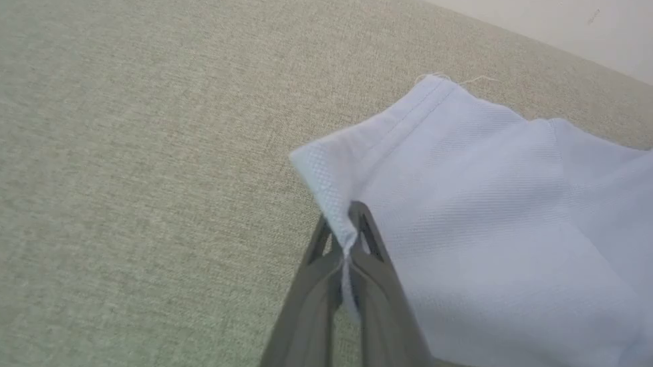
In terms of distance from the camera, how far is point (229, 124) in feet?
0.547

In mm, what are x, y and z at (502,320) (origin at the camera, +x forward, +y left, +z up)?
(123, -67, -52)

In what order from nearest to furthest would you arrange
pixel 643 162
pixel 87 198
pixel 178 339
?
pixel 178 339, pixel 87 198, pixel 643 162

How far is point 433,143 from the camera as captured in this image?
0.163 meters

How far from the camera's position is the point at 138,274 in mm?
126

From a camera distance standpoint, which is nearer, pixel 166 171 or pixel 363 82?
pixel 166 171

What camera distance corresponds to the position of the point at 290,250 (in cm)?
13.5

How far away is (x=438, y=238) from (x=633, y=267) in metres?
0.099

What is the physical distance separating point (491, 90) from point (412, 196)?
12.3 cm

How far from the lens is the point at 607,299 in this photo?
128mm

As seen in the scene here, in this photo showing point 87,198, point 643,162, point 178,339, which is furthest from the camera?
point 643,162

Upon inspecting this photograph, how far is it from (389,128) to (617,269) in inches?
4.92

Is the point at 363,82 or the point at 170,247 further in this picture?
the point at 363,82

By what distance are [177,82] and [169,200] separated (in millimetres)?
73

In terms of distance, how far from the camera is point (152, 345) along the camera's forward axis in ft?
0.381

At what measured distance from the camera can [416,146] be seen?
0.162 metres

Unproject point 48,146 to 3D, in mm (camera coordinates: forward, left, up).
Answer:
(152, 122, 17)

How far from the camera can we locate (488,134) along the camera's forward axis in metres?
0.169

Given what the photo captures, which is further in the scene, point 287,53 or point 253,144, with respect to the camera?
point 287,53

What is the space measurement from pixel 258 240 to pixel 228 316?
0.029 meters

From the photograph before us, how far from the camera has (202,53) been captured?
19.5cm

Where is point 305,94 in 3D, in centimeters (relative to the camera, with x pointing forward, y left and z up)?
(18.4, 1.2, 4.9)

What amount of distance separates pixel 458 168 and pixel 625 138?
156 millimetres
